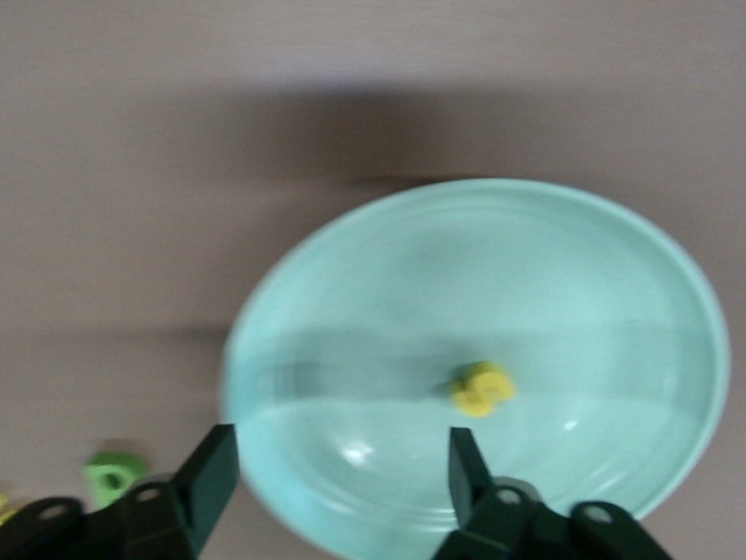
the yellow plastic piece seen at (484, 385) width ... 2.6 cm
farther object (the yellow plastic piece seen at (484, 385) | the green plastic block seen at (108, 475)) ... the green plastic block
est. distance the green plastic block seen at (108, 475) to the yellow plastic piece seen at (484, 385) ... 19.4 cm
